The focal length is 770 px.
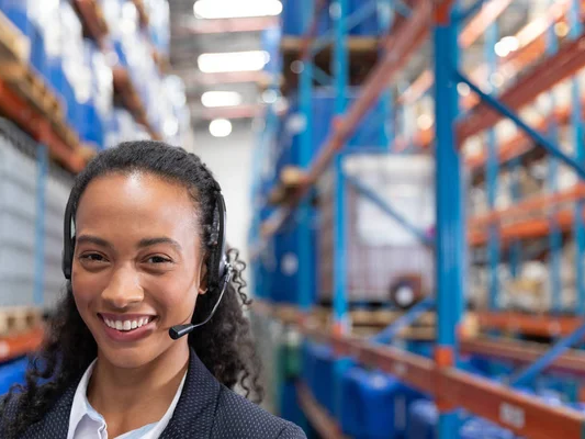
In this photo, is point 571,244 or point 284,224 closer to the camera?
point 571,244

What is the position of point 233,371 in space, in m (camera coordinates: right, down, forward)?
(-0.11, 0.29, 1.47)

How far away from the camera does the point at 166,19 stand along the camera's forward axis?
501 inches

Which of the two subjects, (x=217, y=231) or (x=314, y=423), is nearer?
(x=217, y=231)

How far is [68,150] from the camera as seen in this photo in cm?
552

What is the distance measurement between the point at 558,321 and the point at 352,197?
2.35 meters

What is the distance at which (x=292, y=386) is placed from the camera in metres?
8.33

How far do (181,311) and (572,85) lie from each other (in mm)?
5924

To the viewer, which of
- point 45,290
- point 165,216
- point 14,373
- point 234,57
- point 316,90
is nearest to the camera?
point 165,216

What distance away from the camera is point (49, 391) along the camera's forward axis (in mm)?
1346

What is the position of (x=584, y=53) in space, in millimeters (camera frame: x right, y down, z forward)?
(922, -525, 2416)

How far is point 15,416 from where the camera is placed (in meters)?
1.30

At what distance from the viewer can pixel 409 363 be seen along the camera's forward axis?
345 cm

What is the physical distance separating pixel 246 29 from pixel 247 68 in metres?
2.45

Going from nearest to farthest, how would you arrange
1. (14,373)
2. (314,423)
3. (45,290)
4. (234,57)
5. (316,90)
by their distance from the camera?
(14,373) → (45,290) → (314,423) → (316,90) → (234,57)

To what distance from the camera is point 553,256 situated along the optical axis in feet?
22.9

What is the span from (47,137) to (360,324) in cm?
285

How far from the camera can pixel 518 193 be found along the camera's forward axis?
30.7 feet

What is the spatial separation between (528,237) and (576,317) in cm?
313

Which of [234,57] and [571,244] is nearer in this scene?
[571,244]

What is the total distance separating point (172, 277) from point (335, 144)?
438 cm

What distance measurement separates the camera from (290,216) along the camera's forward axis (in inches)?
381

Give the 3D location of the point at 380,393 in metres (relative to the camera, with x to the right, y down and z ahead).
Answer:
(0.50, 0.99, 4.34)
